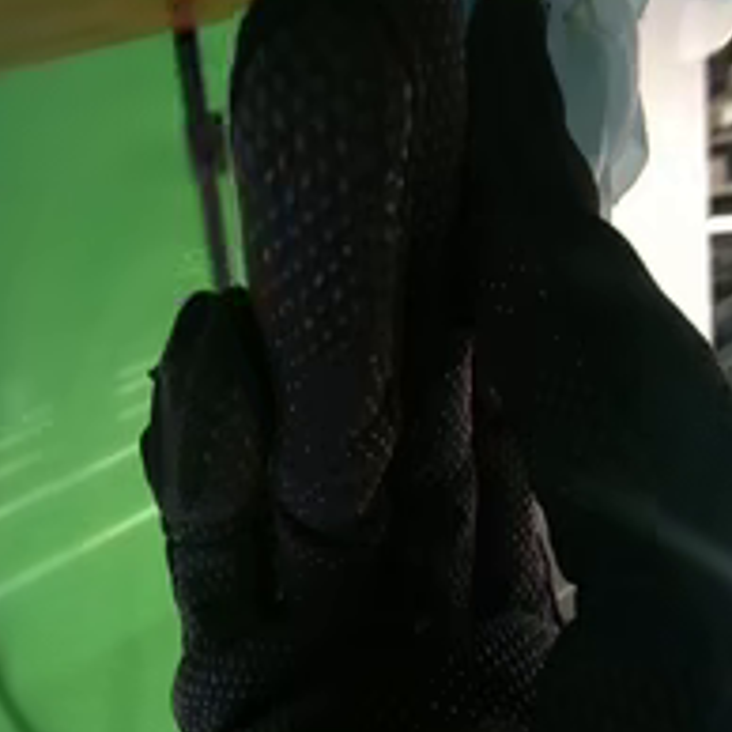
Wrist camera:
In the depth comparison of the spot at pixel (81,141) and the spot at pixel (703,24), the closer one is the spot at pixel (81,141).
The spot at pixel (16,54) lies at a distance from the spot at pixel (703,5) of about 2.948 metres.
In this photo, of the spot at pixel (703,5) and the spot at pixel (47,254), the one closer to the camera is the spot at pixel (47,254).
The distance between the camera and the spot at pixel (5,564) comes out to 1.069 metres.
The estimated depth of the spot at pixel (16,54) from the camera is 0.304 metres.
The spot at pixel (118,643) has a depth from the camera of 1.198 metres.
